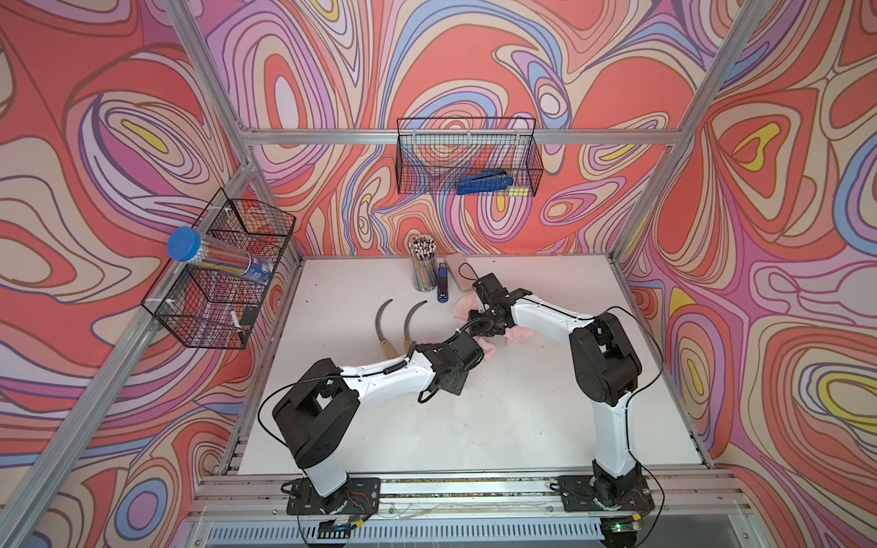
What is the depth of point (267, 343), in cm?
105.8
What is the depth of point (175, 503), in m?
0.698
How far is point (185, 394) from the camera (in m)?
0.736
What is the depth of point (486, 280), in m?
0.810
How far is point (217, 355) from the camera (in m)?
0.845
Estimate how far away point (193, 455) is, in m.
0.752
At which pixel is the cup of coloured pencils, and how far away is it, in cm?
(425, 276), 107.6 cm
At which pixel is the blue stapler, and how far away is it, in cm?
(442, 269), 115.2 cm
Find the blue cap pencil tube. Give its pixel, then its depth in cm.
(229, 258), 70.6 cm
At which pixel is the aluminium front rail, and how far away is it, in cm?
(263, 495), 76.0 cm
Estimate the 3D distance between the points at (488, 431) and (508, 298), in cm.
36.2
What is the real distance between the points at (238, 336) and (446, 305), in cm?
59.4
